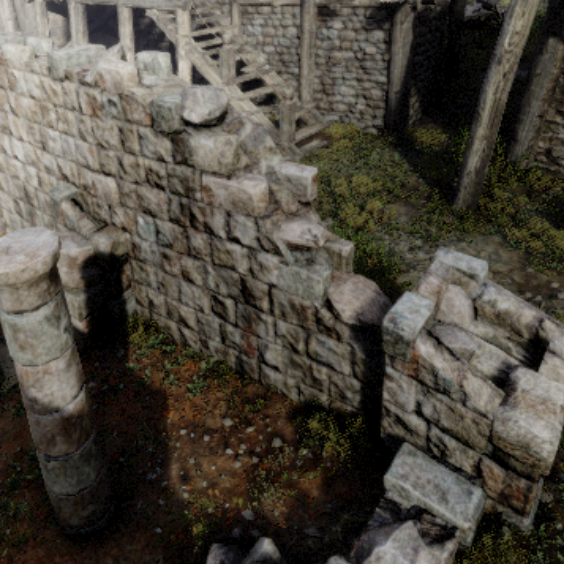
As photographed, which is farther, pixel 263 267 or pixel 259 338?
pixel 259 338

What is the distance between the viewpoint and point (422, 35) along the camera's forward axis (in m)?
12.6

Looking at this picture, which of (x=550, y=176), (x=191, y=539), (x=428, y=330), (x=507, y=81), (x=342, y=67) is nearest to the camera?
(x=428, y=330)

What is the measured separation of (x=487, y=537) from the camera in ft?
15.4

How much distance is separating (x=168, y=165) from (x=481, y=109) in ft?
19.4

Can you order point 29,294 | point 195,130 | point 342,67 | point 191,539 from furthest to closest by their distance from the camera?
point 342,67
point 195,130
point 191,539
point 29,294

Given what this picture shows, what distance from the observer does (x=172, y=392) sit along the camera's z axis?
6.85m

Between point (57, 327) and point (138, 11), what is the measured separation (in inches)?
606

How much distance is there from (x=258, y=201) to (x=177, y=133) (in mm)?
1218

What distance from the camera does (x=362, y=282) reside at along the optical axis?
5731 millimetres

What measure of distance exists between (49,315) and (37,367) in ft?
1.67

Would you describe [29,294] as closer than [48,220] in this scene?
Yes

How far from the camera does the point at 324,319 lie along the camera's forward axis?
5.62 metres

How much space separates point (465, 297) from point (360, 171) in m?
6.81

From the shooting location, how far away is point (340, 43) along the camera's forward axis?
12.5 metres

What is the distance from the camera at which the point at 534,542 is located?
193 inches

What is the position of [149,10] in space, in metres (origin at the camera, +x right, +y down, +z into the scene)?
(-3.64, -7.48, 12.61)

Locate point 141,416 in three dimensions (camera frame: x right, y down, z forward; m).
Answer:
(-1.80, 1.65, 6.58)

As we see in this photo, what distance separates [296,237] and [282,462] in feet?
7.69

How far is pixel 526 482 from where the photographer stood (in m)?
4.67

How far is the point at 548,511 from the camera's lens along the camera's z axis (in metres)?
5.11

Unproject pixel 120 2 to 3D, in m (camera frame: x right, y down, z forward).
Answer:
(-4.58, -7.97, 12.94)
